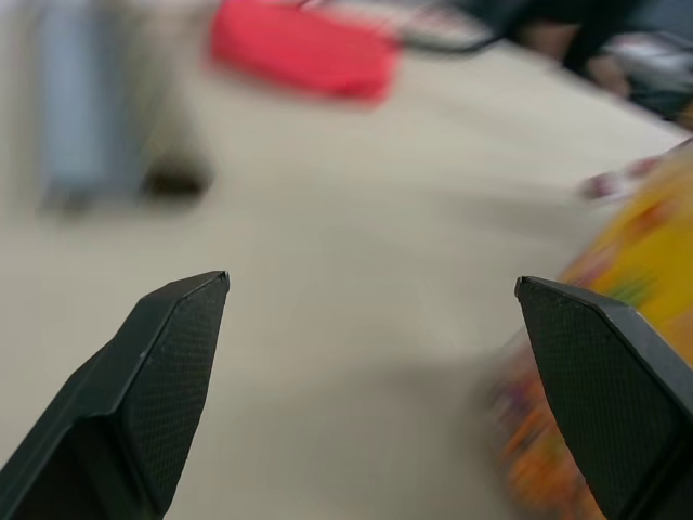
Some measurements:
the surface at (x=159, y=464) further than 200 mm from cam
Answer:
no
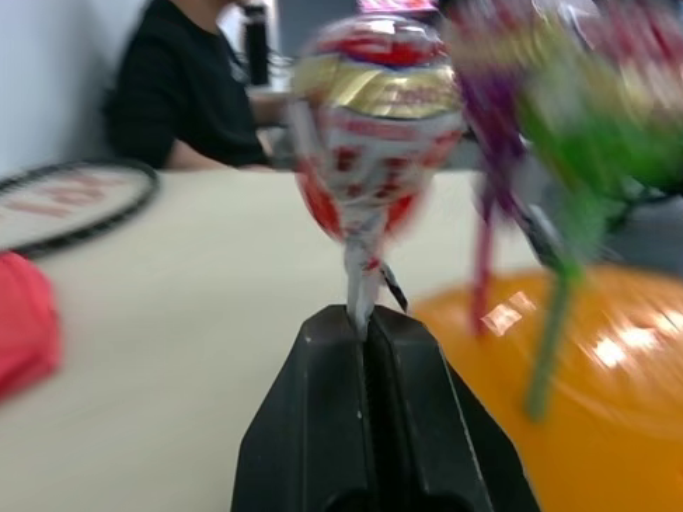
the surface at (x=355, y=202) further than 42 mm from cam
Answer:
yes
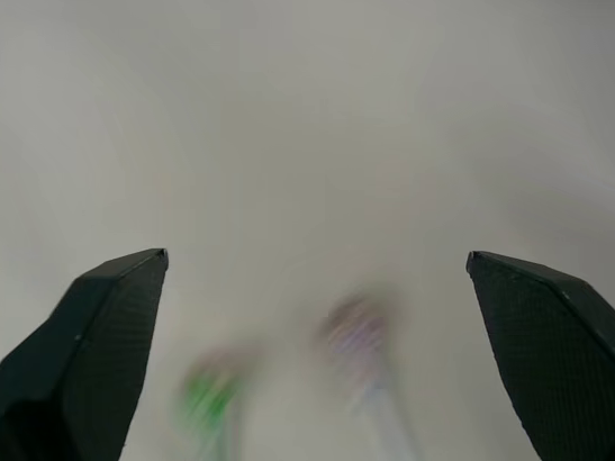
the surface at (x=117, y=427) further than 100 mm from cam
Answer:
no
